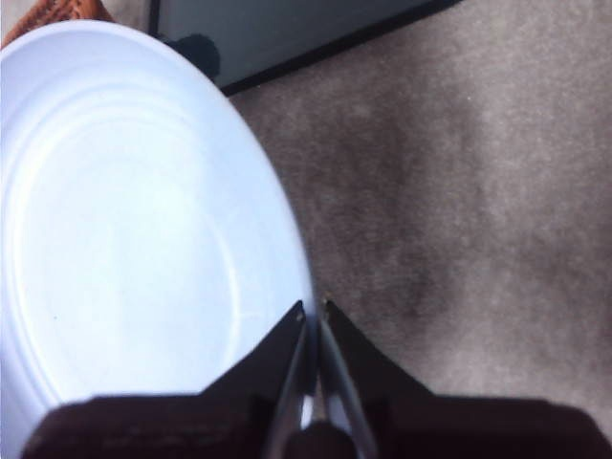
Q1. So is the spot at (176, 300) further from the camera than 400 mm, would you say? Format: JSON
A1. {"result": false}

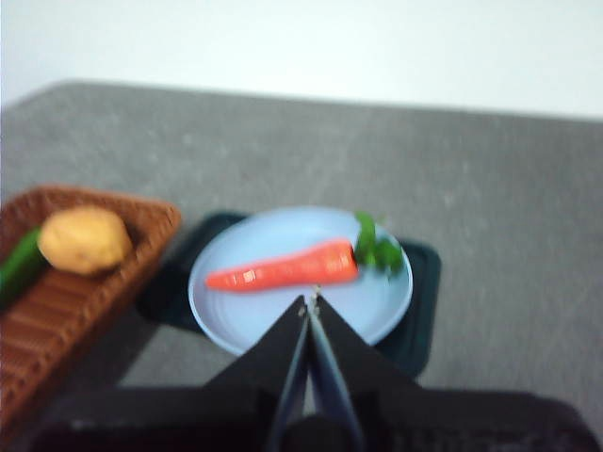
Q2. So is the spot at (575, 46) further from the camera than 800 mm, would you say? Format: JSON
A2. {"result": false}

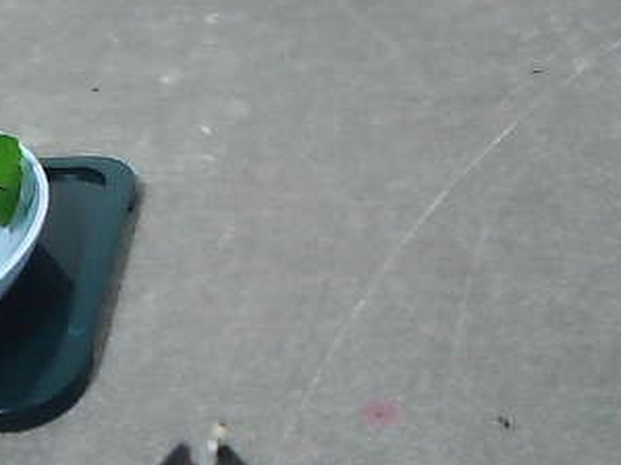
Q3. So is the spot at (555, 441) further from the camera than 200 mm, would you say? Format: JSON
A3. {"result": true}

